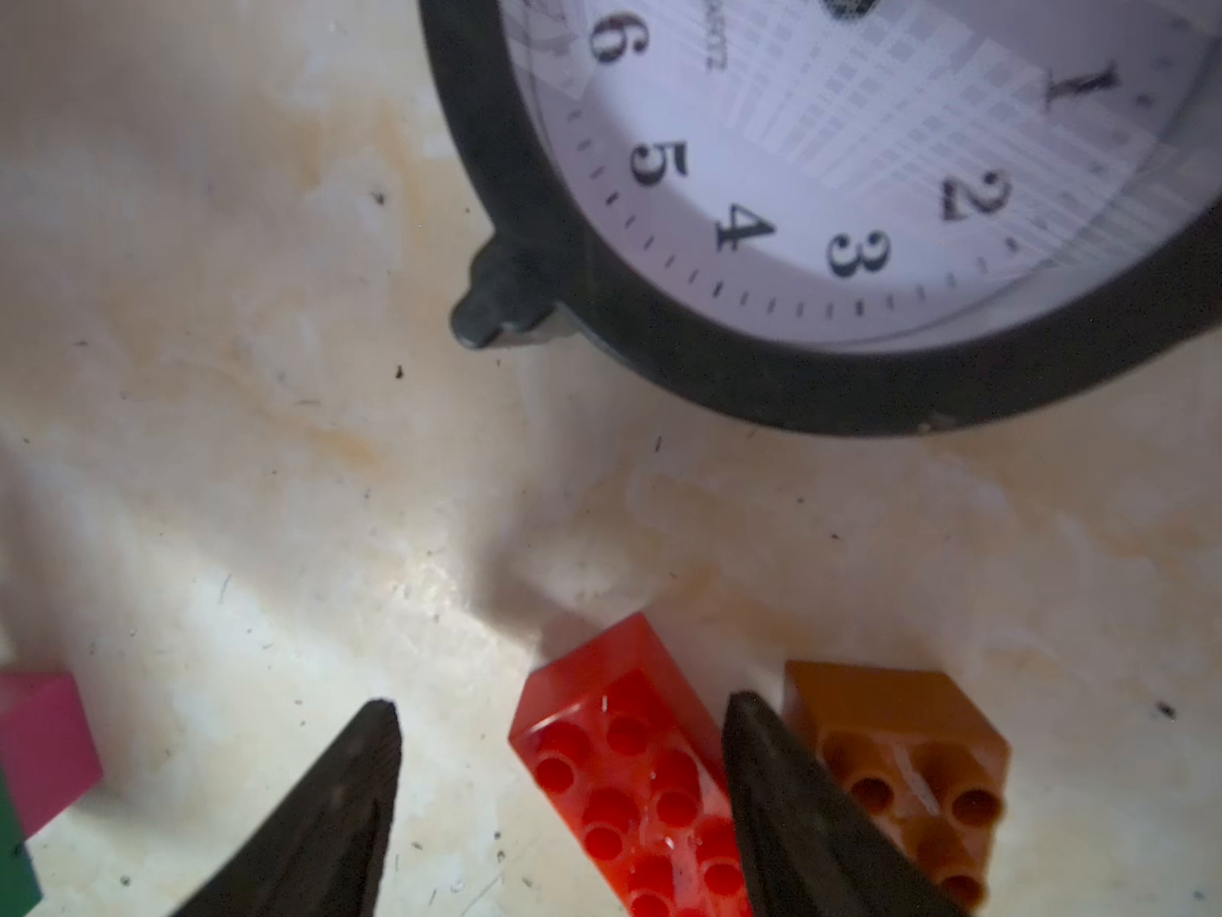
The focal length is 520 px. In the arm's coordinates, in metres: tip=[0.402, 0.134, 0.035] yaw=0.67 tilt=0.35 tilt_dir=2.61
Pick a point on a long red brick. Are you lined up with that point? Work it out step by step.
Long red brick: pixel (626, 771)
Where the gripper would land: (559, 726)
Error right in the image ≈ 0.014 m
Error up in the image ≈ -0.007 m
Image right, in the arm's axes = (cos(yaw), sin(yaw)) = (cos(0.67), sin(0.67)) = (0.784, 0.621)
Image up, in the arm's axes = (-sin(yaw), cos(yaw)) = (-0.621, 0.784)
Move = error right * image right + error up * image up = 0.014 * (0.784, 0.621) + (-0.007) * (-0.621, 0.784) = (0.015, 0.003) m
New position = tip + move = (0.402, 0.134) + (0.015, 0.003) = (0.417, 0.137) m
Distance to move = sqrt(0.015^2 + 0.003^2) = 0.015 m
Lined up (within 0.02 m)? 0.015 < 0.02, so yes
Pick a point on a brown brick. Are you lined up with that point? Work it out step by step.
Brown brick: pixel (905, 755)
Where the gripper would land: (559, 726)
Error right in the image ≈ 0.061 m
Error up in the image ≈ 0.003 m
Image right, in the arm's axes = (cos(yaw), sin(yaw)) = (cos(0.67), sin(0.67)) = (0.784, 0.621)
Image up, in the arm's axes = (-sin(yaw), cos(yaw)) = (-0.621, 0.784)
Move = error right * image right + error up * image up = 0.061 * (0.784, 0.621) + 0.003 * (-0.621, 0.784) = (0.046, 0.040) m
New position = tip + move = (0.402, 0.134) + (0.046, 0.040) = (0.448, 0.174) m
Distance to move = sqrt(0.046^2 + 0.040^2) = 0.061 m
Lined up (within 0.02 m)? 0.061 >= 0.02, so no
